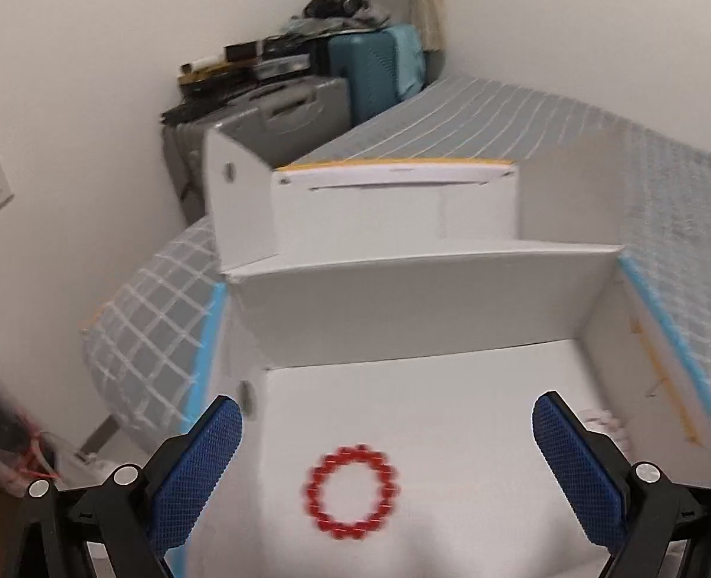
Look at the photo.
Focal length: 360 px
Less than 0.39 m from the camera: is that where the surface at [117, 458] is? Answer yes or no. no
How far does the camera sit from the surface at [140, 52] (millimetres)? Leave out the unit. 603
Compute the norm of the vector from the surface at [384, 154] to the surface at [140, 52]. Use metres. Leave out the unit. 0.649
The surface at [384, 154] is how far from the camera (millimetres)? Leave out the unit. 737
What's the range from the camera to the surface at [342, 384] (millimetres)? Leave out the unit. 328
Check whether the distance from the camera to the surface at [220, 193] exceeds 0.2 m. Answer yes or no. yes
